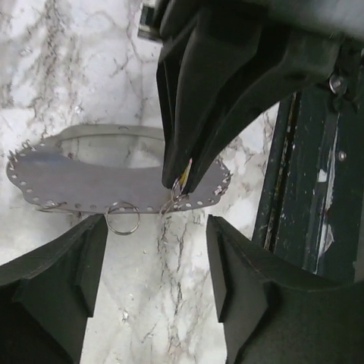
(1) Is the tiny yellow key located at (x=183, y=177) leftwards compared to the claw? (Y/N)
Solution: N.
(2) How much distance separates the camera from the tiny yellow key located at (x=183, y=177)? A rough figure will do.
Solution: ~186 mm.
